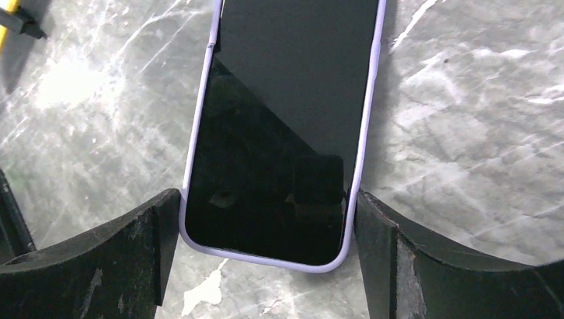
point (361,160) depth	0.139 metres
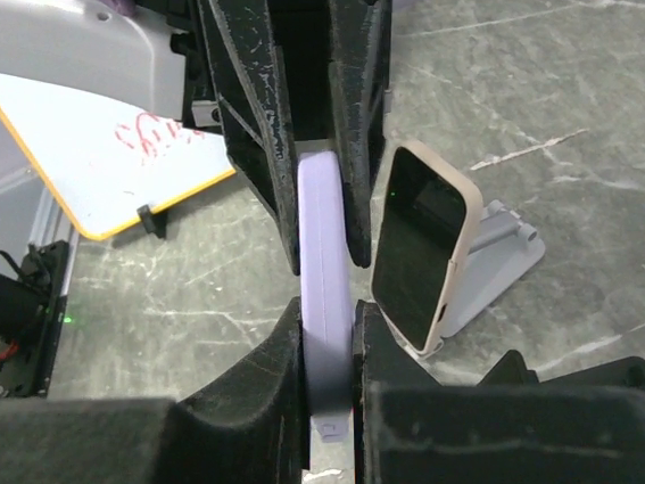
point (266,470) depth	0.063 metres
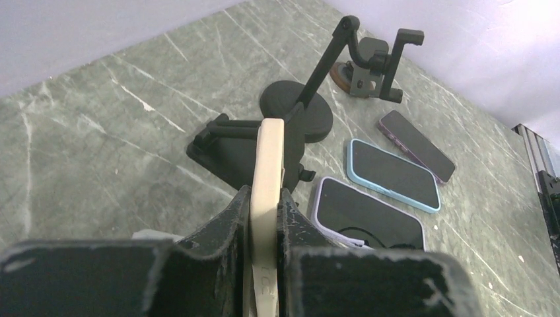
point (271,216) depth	0.114 metres
